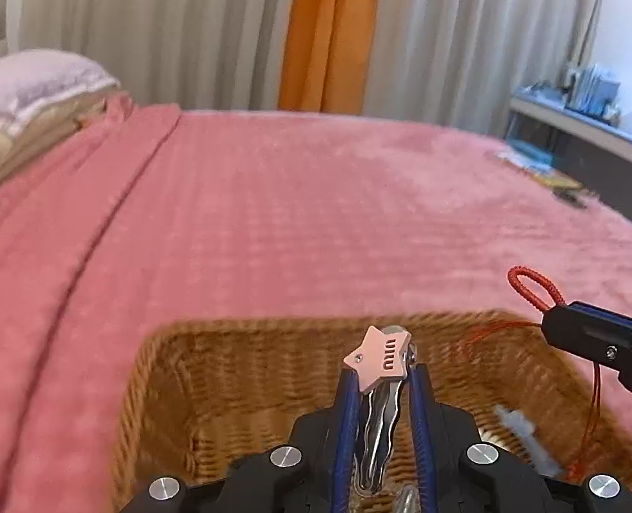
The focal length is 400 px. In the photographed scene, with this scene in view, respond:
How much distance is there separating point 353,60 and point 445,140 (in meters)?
0.874

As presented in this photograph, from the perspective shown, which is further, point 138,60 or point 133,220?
point 138,60

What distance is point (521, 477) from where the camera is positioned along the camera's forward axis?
59 mm

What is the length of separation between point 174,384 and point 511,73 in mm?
2282

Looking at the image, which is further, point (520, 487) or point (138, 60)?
point (138, 60)

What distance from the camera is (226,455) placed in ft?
0.714

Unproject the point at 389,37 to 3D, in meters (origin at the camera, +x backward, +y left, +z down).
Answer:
(-1.720, -0.318, -1.083)

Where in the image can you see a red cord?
(535,291)

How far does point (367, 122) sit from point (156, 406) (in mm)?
1194

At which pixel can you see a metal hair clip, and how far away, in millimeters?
[380,423], 105 millimeters

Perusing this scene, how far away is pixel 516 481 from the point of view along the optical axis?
5.8 centimetres

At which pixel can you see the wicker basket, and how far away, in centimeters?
(174, 372), 23.4 centimeters

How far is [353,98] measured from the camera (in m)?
1.842

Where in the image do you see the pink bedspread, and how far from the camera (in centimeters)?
(258,217), 52.8 centimeters

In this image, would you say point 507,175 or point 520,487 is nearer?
point 520,487

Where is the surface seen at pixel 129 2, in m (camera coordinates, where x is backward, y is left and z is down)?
(-1.395, 0.907, -1.152)

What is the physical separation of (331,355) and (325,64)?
173.7 centimetres

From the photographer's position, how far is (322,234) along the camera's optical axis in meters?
0.495

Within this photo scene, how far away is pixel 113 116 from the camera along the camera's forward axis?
0.944 metres

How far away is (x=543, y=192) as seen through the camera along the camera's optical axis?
0.811m

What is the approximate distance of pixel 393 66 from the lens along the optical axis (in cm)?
178.7
